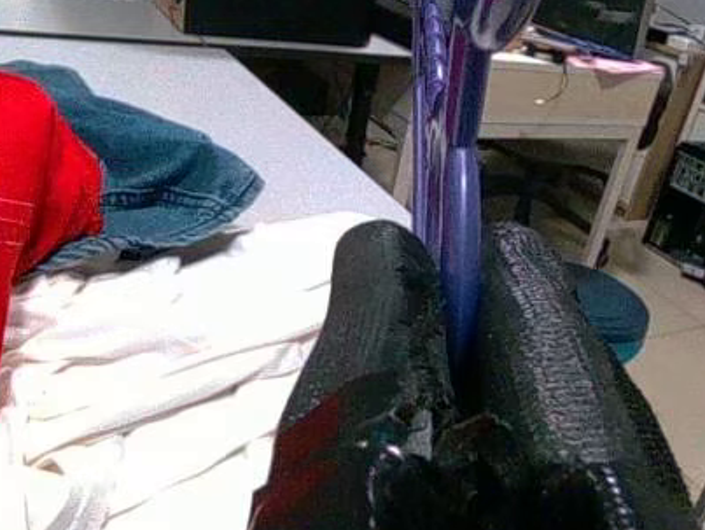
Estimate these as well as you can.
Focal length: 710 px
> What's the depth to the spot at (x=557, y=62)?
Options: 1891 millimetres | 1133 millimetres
1133 millimetres
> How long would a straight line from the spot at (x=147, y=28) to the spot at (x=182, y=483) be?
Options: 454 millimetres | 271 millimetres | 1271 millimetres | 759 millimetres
759 millimetres
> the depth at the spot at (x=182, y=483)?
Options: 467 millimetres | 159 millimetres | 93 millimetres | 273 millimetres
273 millimetres
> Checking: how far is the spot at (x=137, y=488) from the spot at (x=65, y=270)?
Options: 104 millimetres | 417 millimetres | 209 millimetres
104 millimetres
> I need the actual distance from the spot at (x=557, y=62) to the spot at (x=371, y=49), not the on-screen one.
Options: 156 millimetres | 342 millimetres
342 millimetres
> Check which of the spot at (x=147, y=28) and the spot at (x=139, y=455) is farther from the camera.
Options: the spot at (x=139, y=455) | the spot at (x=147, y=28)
the spot at (x=147, y=28)
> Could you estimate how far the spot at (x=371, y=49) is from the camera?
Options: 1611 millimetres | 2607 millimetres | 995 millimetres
995 millimetres
